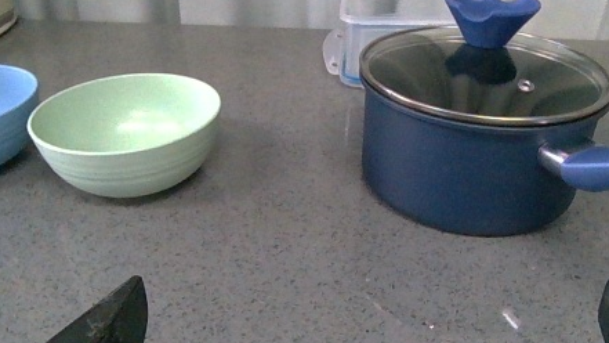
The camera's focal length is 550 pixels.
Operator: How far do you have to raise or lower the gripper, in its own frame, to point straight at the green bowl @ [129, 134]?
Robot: 0.136 m down
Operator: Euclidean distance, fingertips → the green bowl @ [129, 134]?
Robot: 0.398 m
